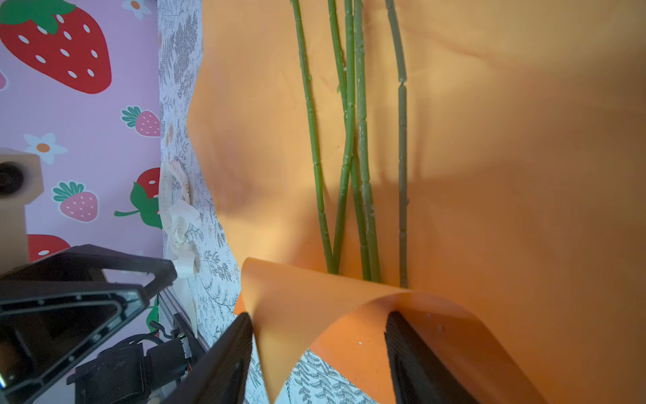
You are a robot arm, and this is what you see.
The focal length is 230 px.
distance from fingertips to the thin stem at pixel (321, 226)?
roughly 8.6 cm

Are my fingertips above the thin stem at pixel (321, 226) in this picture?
no

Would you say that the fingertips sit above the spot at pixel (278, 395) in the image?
yes

